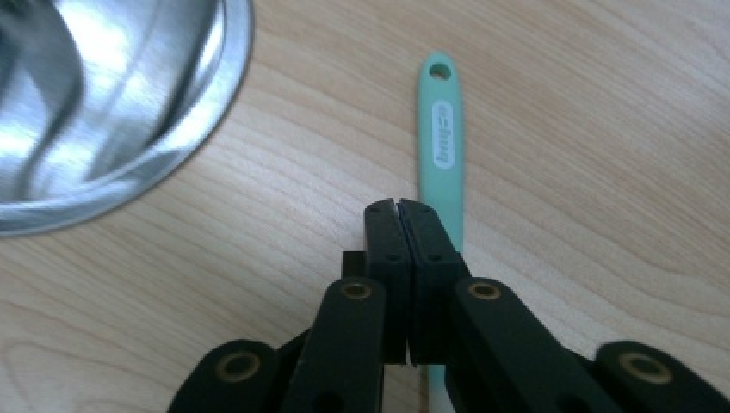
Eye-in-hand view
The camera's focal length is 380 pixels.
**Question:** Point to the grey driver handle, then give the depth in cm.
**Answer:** There isn't a grey driver handle in this view.

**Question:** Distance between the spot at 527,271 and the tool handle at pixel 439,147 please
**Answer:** around 5 cm

